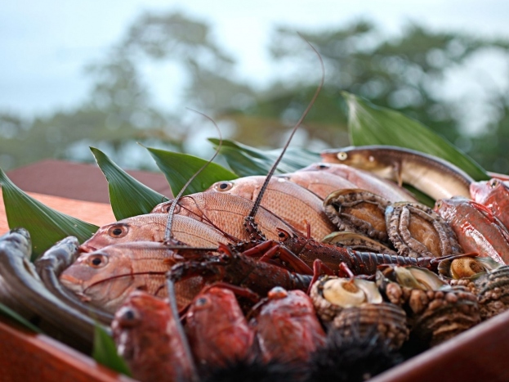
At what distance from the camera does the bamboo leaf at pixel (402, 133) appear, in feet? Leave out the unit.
5.9
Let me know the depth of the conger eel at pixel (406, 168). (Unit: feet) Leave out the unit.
5.3
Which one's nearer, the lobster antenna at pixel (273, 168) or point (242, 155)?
lobster antenna at pixel (273, 168)
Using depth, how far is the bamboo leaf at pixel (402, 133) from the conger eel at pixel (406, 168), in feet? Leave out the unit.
0.7
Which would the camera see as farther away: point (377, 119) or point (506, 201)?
point (377, 119)
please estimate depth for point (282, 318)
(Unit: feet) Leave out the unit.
3.4
